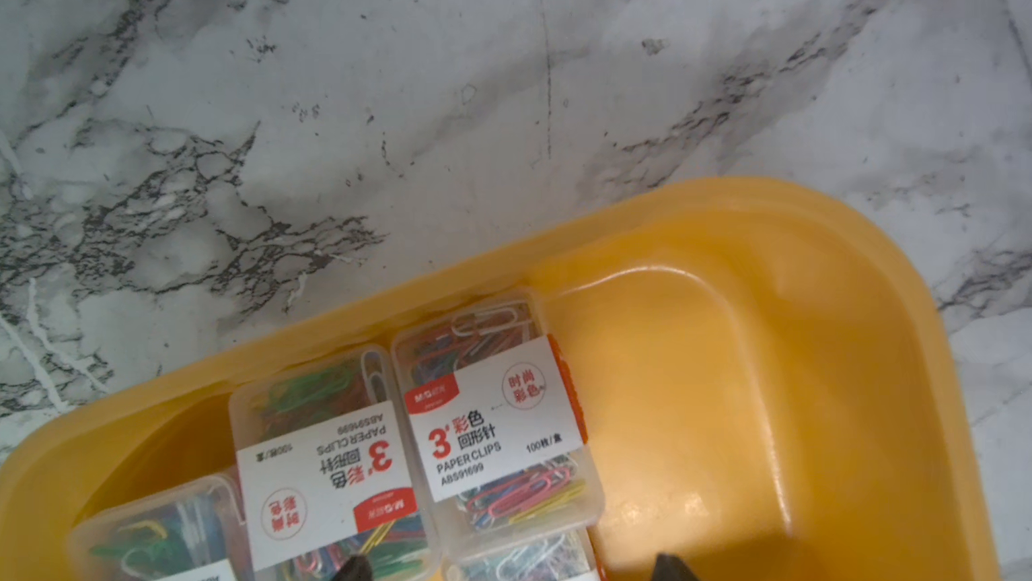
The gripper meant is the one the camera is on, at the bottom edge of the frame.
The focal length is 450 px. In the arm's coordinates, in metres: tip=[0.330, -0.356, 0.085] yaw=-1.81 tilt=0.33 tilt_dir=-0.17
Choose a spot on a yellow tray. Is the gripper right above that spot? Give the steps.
Yellow tray: pixel (740, 312)
Where the gripper would land: (509, 492)
Error right in the image ≈ 0.075 m
Error up in the image ≈ 0.046 m
Image right, in the arm's axes = (cos(yaw), sin(yaw)) = (cos(-1.81), sin(-1.81)) = (-0.237, -0.972)
Image up, in the arm's axes = (-sin(yaw), cos(yaw)) = (0.972, -0.237)
Move = error right × image right + error up × image up = 0.075 × (-0.237, -0.972) + 0.046 × (0.972, -0.237) = (0.027, -0.084) m
New position = tip + move = (0.330, -0.356) + (0.027, -0.084) = (0.357, -0.440) m
Distance to move = √(0.027² + (-0.084)²) = 0.088 m
Lined up (within 0.02 m)? 0.088 ≥ 0.02, so no
